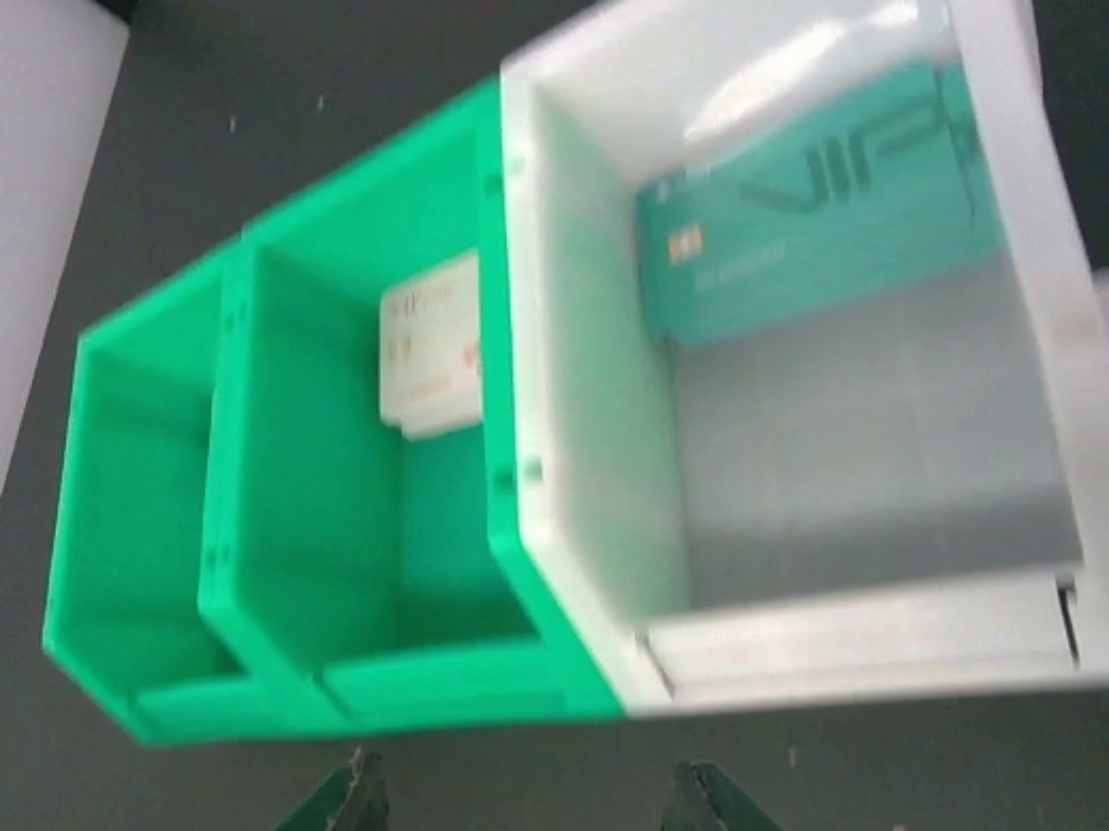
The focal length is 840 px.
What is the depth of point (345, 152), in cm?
41.9
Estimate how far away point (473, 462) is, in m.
0.32
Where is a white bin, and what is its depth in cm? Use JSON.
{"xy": [875, 496], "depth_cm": 22.9}
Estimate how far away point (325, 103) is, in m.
0.44
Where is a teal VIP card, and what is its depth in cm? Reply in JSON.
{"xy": [864, 197], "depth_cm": 22.4}
